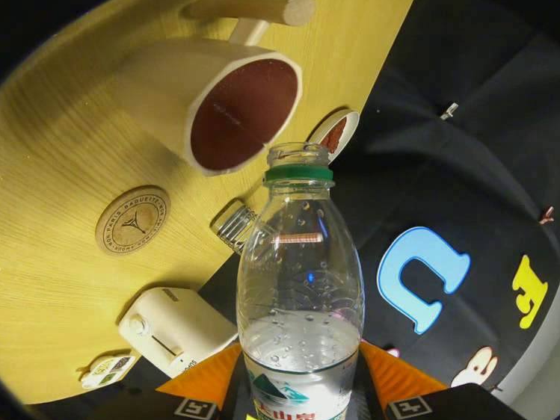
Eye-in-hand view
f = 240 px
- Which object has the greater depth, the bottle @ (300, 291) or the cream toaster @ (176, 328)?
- The cream toaster
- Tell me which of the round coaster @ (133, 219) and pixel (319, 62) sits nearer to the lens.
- The round coaster @ (133, 219)
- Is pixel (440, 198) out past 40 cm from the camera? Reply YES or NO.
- YES
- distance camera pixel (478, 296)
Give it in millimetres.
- Roughly 574 mm
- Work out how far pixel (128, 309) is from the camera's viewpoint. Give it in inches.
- Roughly 12.5 in
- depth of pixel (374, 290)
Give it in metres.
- Roughly 0.606 m
